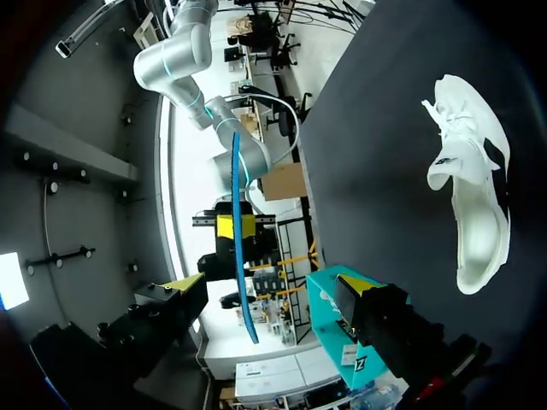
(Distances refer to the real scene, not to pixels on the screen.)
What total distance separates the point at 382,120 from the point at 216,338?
4.385 meters

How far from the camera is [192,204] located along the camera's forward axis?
3.111 metres

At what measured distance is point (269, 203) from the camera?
325.8 centimetres

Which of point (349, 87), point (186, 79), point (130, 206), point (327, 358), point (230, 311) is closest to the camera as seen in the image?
point (186, 79)

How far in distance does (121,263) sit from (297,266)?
10.496 ft

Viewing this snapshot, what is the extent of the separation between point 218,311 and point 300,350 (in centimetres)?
180.1

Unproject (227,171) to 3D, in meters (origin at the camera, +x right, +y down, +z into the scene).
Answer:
(-0.103, -0.089, 0.407)

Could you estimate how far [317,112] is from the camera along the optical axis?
2.131 ft

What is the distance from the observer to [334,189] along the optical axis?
0.658 metres

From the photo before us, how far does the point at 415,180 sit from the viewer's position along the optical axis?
27.6cm

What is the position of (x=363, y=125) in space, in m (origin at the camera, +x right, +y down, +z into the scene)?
(0.246, -0.226, 0.401)

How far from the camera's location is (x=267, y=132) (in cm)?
320.3

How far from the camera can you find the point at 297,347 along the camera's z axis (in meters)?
2.569

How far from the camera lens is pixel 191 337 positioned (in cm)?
265.9

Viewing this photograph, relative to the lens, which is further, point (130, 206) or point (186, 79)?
point (130, 206)

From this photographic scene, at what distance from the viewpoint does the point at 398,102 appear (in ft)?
0.842

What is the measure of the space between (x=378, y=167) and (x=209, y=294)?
359.3 centimetres

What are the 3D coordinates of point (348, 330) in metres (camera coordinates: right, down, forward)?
(0.318, 0.506, 0.577)

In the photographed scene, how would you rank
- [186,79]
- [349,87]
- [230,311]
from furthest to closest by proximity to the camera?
[230,311] → [349,87] → [186,79]

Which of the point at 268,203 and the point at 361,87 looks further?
the point at 268,203

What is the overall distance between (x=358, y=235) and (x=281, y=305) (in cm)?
281.0

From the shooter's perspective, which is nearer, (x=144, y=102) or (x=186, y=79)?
(x=186, y=79)

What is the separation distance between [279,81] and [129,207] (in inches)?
161.20
